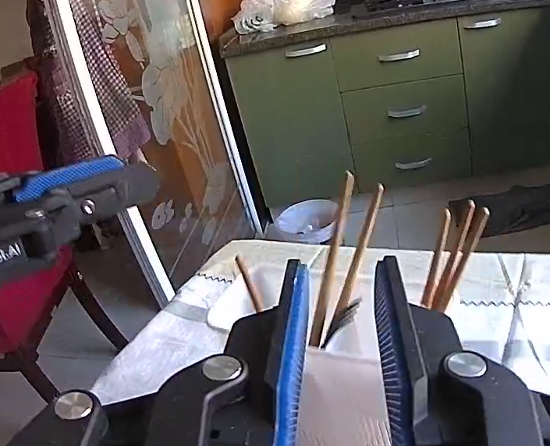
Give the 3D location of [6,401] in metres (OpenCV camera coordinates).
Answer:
(-0.999, 0.682, 1.490)

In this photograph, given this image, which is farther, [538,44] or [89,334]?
[89,334]

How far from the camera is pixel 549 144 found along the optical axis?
168.0 cm

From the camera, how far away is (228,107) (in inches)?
69.94

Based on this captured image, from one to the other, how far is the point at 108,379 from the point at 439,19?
1.537 m

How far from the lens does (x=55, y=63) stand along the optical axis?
109.5 centimetres

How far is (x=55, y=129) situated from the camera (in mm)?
1236

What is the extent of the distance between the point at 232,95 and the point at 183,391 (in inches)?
71.40

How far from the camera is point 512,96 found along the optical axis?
1.597 meters

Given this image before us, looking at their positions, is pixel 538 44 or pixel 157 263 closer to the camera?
pixel 157 263

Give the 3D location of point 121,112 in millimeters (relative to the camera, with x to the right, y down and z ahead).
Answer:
(-358, -243, 1048)

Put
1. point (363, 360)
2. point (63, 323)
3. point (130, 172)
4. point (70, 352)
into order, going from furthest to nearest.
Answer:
point (63, 323) > point (70, 352) > point (363, 360) > point (130, 172)

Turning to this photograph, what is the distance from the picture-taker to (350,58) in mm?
1630

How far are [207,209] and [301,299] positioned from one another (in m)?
1.414

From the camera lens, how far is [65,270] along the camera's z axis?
134.0 centimetres

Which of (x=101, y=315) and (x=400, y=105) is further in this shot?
(x=400, y=105)

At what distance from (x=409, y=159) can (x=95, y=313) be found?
128.1cm

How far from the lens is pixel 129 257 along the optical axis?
211.8 cm

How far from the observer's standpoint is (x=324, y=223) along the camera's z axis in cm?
174.3

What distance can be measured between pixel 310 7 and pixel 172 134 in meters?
0.864

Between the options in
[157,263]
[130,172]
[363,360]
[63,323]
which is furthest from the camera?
[63,323]

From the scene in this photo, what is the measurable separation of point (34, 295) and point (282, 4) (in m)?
1.381

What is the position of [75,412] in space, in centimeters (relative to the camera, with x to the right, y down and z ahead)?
(-3.6, 3.4, 7.6)
